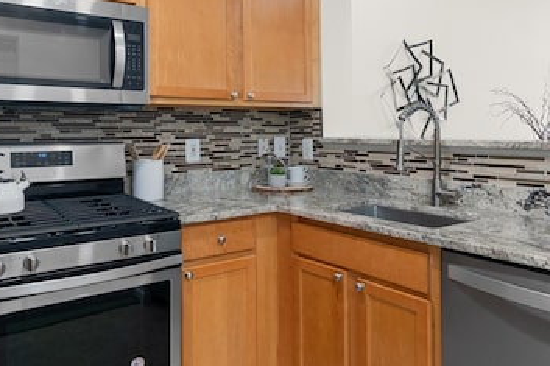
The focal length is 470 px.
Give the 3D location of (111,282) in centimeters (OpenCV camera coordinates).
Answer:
(-54, 32, 155)

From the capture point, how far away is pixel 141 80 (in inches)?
73.3

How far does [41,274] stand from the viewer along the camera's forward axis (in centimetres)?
140

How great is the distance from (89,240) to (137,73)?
0.73 meters

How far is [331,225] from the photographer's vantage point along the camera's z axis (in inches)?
74.5

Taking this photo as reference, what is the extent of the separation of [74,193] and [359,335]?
1.28 meters

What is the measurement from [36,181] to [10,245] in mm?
605

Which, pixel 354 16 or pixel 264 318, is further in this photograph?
pixel 354 16

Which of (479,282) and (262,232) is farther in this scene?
(262,232)

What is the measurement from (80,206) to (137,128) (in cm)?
57

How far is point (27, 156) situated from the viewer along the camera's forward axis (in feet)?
6.01

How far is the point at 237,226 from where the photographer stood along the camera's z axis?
78.0 inches

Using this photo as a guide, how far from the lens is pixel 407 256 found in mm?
1631

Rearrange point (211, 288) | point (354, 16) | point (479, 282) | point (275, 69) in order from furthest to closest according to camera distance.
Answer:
point (354, 16) > point (275, 69) > point (211, 288) > point (479, 282)

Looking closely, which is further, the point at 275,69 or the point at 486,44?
the point at 486,44

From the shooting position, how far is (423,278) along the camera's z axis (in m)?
1.60

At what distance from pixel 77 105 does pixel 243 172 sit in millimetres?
1099

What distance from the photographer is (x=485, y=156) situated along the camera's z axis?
199 centimetres

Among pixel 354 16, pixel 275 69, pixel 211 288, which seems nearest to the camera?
pixel 211 288

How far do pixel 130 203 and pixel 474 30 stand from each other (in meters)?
3.65

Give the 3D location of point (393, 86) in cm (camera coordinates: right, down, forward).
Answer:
(98, -82, 399)

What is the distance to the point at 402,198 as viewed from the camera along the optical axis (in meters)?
2.27

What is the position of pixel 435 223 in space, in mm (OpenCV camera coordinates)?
(645, 154, 2031)
